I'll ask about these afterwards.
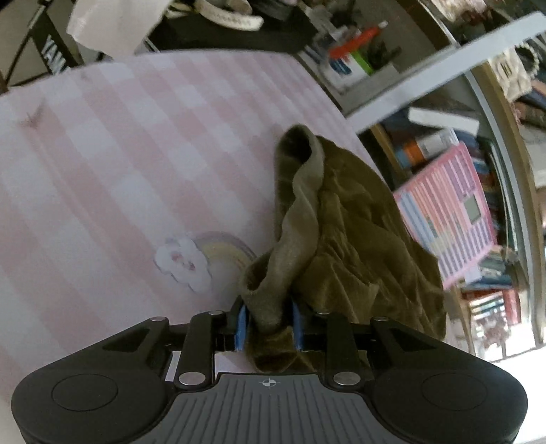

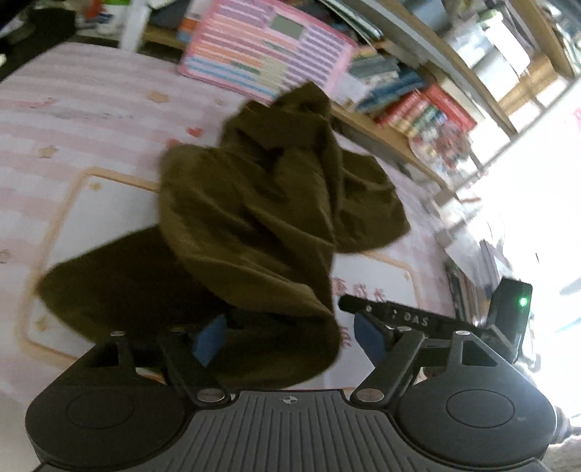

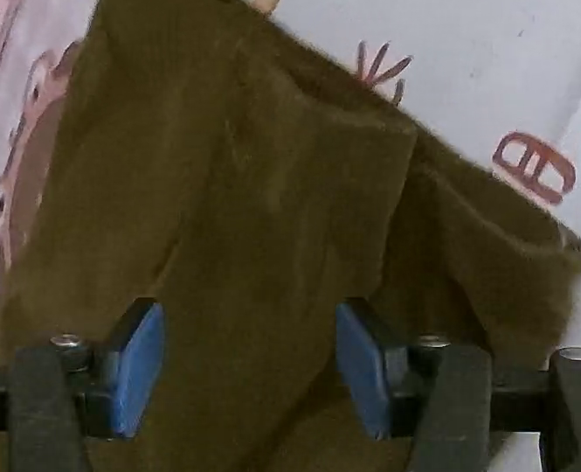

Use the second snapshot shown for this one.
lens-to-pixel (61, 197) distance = 19.6 centimeters
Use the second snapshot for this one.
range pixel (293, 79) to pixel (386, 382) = 54.4 centimeters
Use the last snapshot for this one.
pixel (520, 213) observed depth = 15.7 centimeters
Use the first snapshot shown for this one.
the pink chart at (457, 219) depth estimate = 48.5 centimeters
